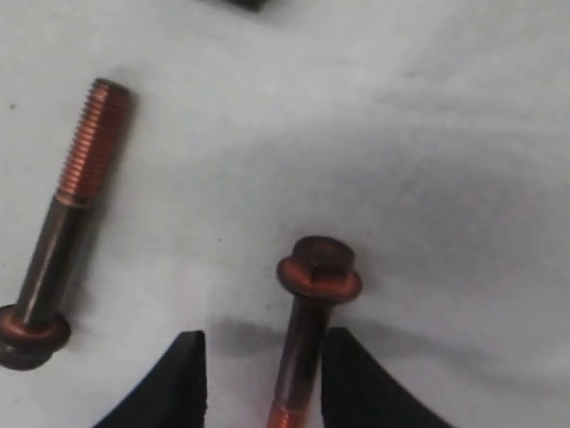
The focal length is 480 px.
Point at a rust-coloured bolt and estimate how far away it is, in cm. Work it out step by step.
Pixel: (27, 330)
Endpoints: (9, 367), (131, 99)
Apparent span = sqrt((131 - 9)**2 + (367 - 99)**2) = 294 px
Physical span ~ 7.1 cm
Depth = focal length * physical span / apparent span = 480 * 7.1 / 294 = 11.6 cm
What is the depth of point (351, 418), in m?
0.095
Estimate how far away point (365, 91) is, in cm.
11.1
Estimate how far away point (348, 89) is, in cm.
11.1
